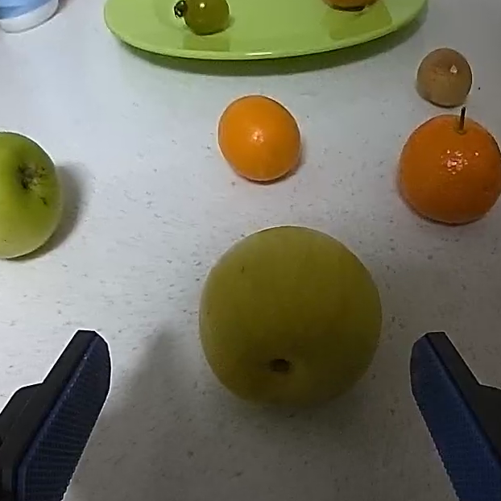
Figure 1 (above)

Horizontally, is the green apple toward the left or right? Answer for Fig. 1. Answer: Left
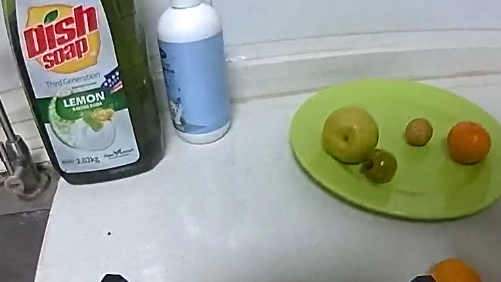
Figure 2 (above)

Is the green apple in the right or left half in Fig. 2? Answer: Right
